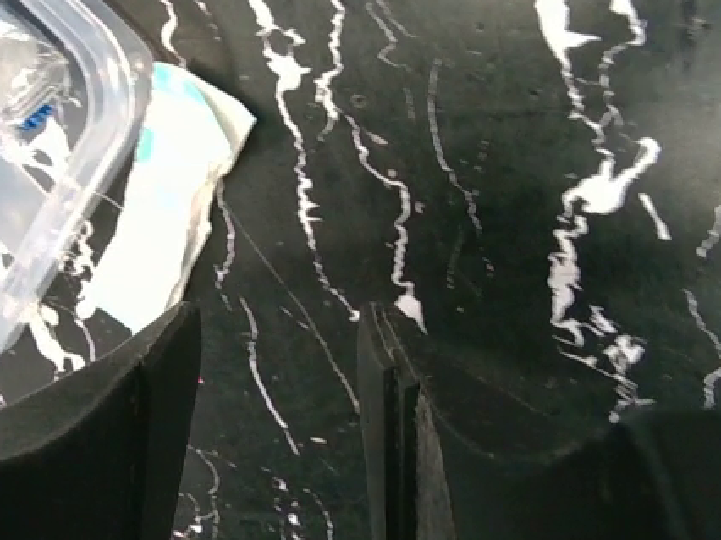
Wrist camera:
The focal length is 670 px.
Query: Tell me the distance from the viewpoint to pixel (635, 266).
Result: 15.5cm.
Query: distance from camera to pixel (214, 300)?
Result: 20.2cm.
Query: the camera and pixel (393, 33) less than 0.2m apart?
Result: Yes.
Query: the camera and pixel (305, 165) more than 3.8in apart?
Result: Yes.
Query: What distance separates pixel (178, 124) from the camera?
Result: 17.6cm.
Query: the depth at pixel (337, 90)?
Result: 16.3cm.
